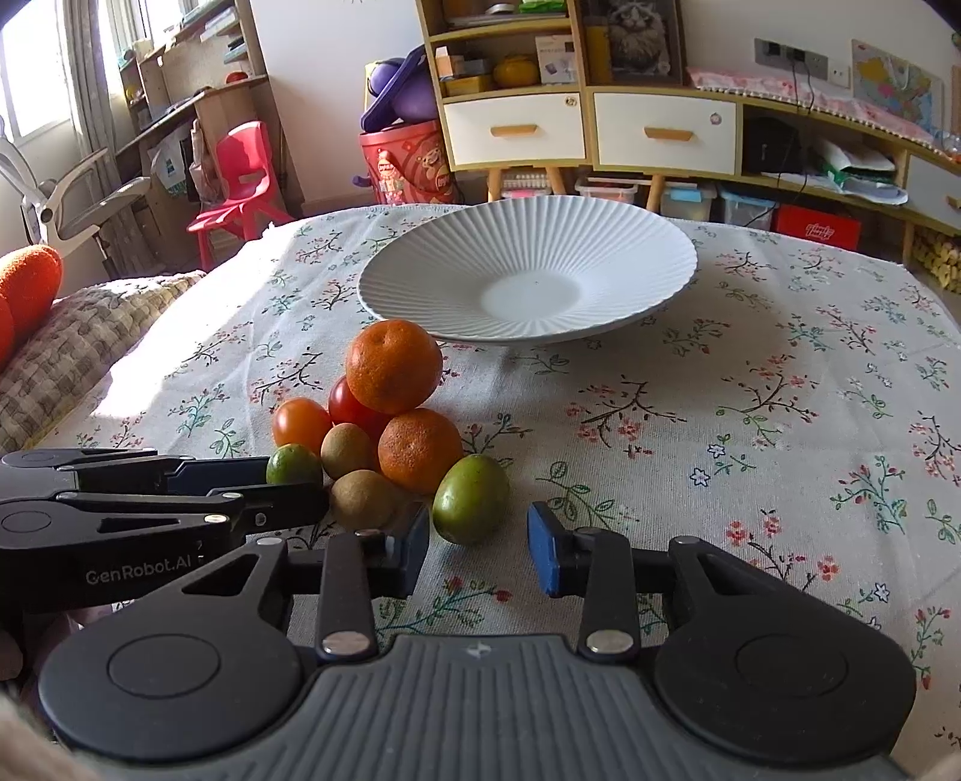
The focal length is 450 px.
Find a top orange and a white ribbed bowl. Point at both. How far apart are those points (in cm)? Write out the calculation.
Top orange: at (395, 361), depth ≈ 17.5 cm
White ribbed bowl: at (555, 267), depth ≈ 30.4 cm
Offset across the image ≈ 12.1 cm
Depth offset = 30.4 - 17.5 = 12.9 cm
Straight-line distance = √(offset across the image² + depth offset²) = √(12.1² + 12.9²) = 17.7 cm
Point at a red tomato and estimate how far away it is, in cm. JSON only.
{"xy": [301, 421], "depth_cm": 20.2}
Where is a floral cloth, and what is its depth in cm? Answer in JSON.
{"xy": [775, 416], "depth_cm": 18.9}
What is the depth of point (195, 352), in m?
0.318
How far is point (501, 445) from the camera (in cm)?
20.1
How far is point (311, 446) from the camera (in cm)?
19.9
